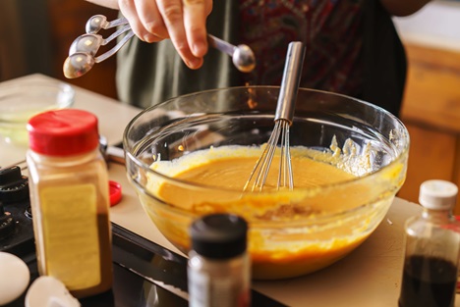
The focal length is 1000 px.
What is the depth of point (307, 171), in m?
1.025
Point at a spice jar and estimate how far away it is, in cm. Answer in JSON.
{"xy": [70, 201], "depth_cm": 82.0}
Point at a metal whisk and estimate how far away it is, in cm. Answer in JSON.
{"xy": [281, 124], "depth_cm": 95.8}
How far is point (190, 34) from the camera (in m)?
0.874
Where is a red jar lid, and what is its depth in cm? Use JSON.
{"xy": [63, 132], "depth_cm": 79.6}
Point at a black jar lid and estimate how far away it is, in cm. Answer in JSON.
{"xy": [219, 235], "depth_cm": 68.5}
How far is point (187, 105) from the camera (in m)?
1.060
